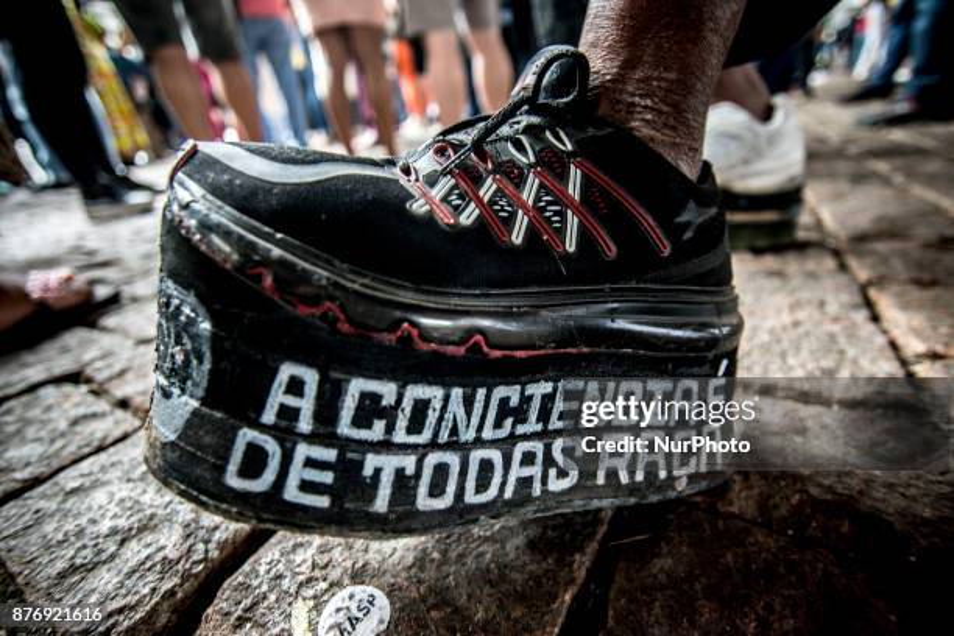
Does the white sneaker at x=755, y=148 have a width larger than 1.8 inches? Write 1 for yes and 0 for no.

1

